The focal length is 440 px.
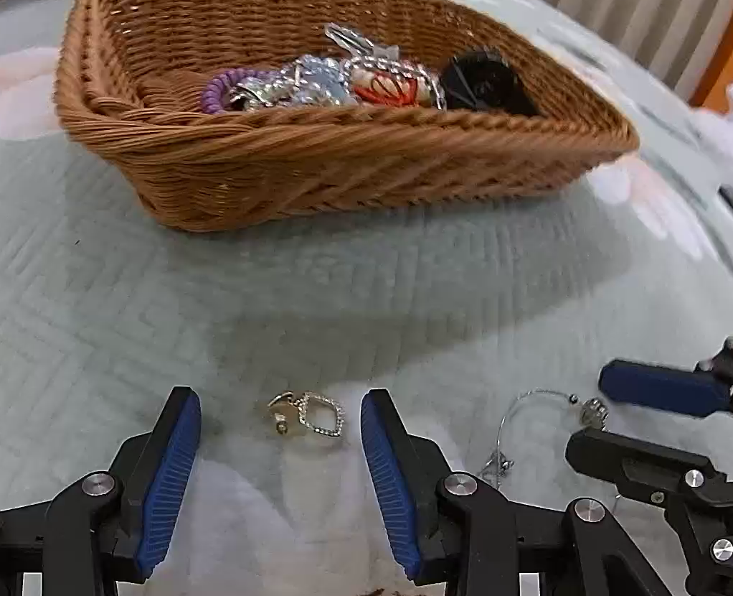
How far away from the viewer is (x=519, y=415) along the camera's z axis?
0.149 meters

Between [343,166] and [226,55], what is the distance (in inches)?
5.54

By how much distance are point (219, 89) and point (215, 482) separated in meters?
0.159

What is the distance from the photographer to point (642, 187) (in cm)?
31.8

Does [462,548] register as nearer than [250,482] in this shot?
Yes

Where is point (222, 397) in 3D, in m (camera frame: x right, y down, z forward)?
(-0.041, 0.029, 0.122)

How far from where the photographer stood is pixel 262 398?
0.413 ft

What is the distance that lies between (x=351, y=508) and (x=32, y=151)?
8.06 inches

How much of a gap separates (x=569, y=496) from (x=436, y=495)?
8.6 centimetres

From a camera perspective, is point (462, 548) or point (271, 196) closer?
point (462, 548)

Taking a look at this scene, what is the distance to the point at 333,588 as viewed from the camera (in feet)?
0.325

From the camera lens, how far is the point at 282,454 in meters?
0.118

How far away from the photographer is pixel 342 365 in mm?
141

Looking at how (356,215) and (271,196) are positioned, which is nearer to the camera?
(271,196)

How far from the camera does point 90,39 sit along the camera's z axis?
11.3 centimetres

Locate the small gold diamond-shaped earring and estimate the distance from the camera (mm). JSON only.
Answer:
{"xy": [308, 416], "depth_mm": 127}

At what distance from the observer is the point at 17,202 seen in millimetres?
139

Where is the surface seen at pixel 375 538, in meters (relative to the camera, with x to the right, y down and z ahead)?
(0.005, 0.066, 0.111)
